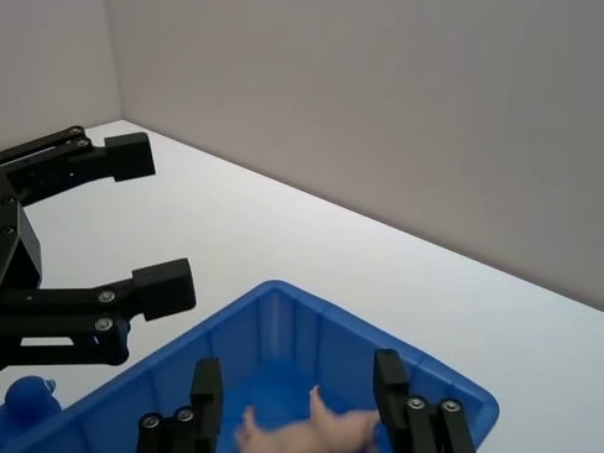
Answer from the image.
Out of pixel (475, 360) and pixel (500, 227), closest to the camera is pixel (475, 360).
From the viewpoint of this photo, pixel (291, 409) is 341 mm away.
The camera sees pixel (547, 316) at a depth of 444 mm.
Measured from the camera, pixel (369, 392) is 330 mm away.
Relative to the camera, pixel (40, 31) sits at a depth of 711 mm.
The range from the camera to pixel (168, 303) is 163 mm.
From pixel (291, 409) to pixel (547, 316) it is 256 mm.
